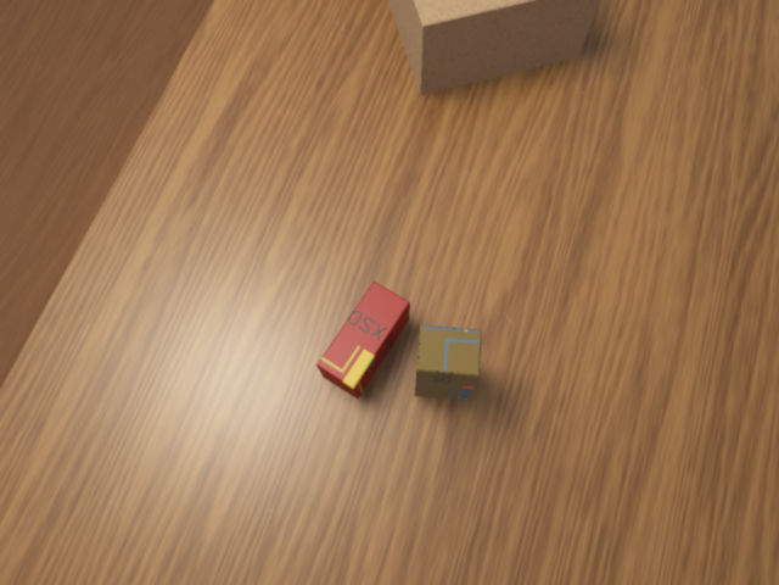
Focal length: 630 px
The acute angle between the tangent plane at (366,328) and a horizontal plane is 0°.
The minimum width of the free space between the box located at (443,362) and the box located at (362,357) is 1.8 centimeters.
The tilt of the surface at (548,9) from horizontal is 90°.
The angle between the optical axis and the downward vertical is 19°.
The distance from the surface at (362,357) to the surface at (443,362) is 6.0 centimeters.
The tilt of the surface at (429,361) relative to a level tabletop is 0°.
